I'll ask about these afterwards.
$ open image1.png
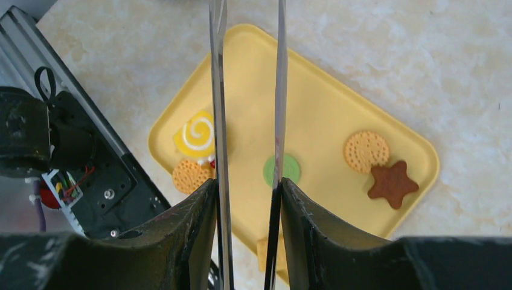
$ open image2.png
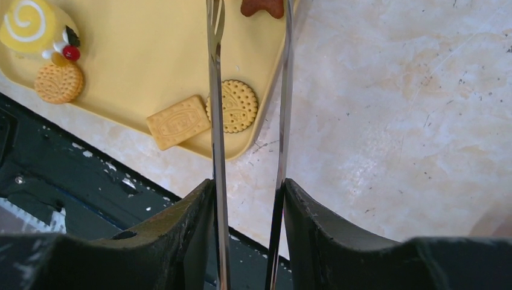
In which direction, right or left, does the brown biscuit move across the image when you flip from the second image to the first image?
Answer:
right
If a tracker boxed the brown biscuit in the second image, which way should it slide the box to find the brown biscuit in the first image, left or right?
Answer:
right
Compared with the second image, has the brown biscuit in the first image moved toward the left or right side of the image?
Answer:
right
